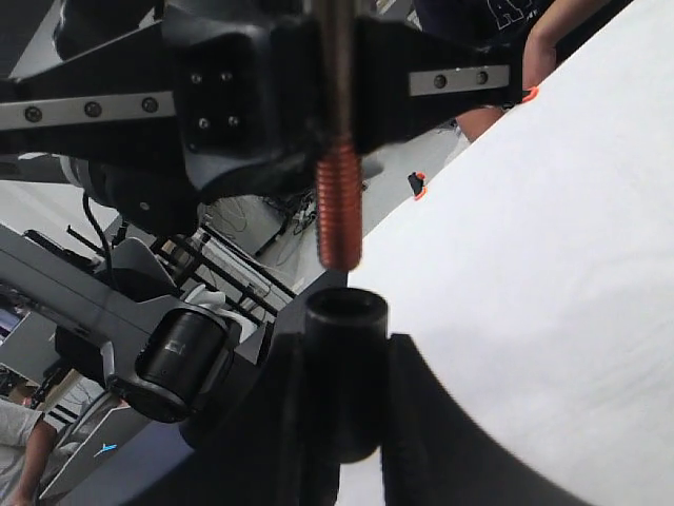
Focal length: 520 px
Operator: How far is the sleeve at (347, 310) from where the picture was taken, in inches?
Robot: 4.3 inches
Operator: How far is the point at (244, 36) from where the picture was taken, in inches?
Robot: 3.6 inches
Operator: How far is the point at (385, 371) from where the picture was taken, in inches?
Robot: 4.3 inches
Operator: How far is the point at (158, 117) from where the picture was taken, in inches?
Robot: 5.7 inches
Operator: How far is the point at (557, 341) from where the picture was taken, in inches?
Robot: 13.1 inches
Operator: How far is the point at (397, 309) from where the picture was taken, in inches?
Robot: 20.1 inches
